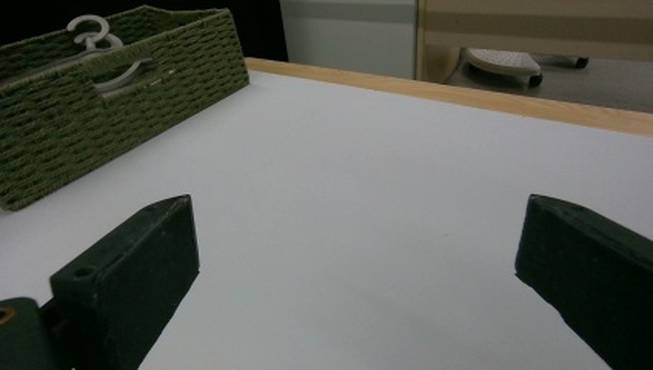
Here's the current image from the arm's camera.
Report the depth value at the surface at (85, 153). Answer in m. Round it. The camera sees the surface at (85, 153) at a depth of 0.41 m.
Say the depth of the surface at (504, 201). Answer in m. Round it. The depth of the surface at (504, 201) is 0.29 m.
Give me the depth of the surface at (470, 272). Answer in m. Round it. The camera depth at the surface at (470, 272) is 0.24 m.
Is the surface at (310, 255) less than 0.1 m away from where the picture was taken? No
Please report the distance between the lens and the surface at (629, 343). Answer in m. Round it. From the lens, the surface at (629, 343) is about 0.07 m away.
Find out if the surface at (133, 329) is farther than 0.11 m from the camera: No
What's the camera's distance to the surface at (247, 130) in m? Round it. Judging by eye, the surface at (247, 130) is 0.45 m from the camera.
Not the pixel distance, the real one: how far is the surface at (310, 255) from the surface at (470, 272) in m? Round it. A string stretched from the surface at (310, 255) to the surface at (470, 272) would measure 0.12 m.
